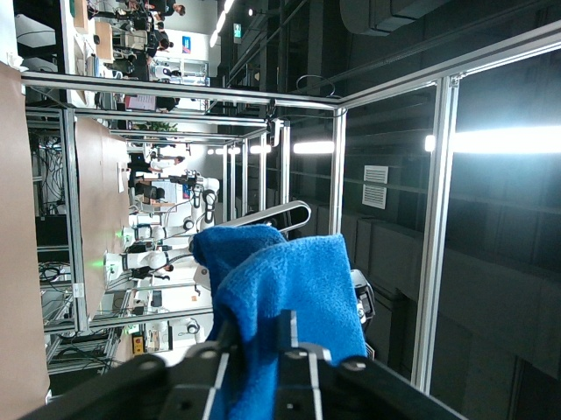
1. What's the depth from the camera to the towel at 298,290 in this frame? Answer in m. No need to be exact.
Around 0.16 metres.
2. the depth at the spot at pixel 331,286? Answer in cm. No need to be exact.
Around 17 centimetres.
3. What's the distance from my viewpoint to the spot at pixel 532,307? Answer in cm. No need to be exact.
Around 216 centimetres.
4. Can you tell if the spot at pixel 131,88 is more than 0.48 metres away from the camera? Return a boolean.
True
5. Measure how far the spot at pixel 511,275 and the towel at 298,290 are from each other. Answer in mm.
Around 2636 millimetres.
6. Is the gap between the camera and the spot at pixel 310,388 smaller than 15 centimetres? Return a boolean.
True
